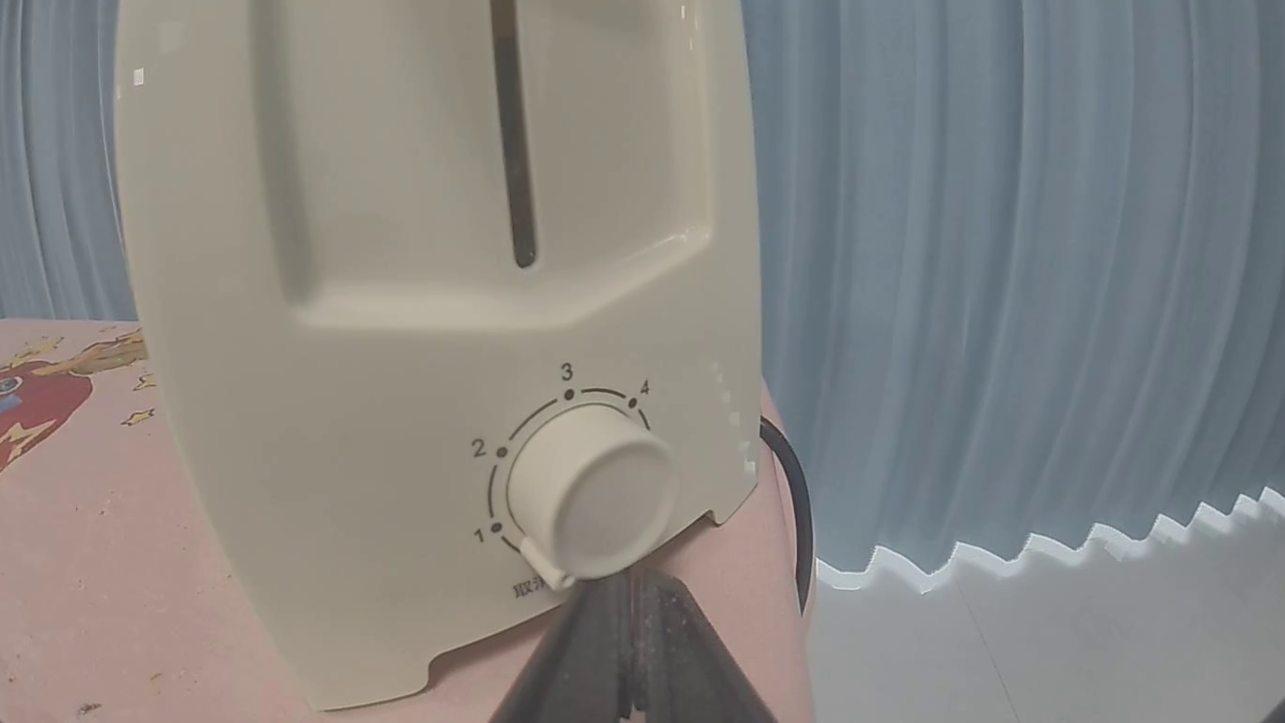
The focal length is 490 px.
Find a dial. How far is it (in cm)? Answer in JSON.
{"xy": [590, 502], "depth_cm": 7.6}
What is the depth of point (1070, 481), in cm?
79.2
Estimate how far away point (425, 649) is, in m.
0.076
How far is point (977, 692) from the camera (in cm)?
61.2
